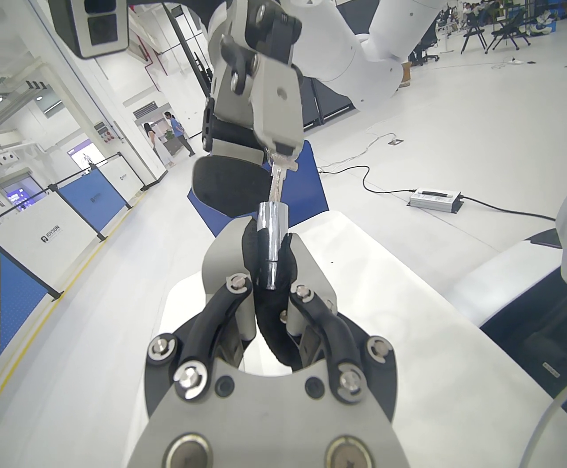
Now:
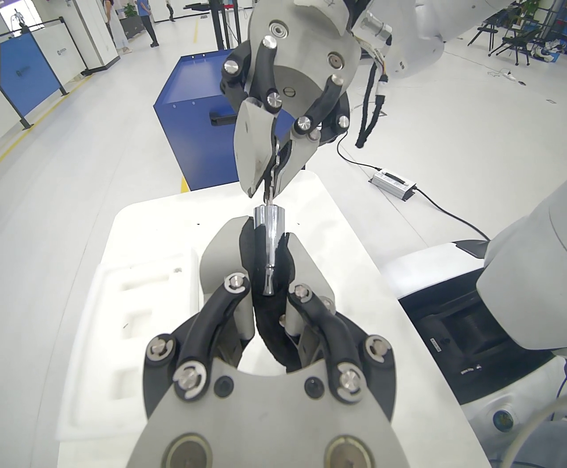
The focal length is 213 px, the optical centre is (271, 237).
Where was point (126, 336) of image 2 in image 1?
hidden
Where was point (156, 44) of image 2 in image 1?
[193, 153]
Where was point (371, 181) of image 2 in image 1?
[409, 204]
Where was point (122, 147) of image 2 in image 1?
[176, 238]
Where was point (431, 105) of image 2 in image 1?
[446, 116]
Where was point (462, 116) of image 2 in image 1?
[483, 114]
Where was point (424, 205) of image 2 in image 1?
[480, 211]
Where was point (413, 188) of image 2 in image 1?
[460, 197]
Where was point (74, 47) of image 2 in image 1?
[132, 172]
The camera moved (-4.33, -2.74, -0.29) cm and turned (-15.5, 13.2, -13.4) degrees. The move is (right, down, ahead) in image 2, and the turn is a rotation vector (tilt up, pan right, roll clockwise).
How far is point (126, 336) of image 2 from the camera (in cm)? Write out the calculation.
In image 1: hidden, so can't triangulate
Depth ≈ 34.9 cm
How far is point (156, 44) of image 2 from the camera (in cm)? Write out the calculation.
In image 1: (193, 153)
Lens distortion: too large to triangulate
Depth ≈ 483.9 cm
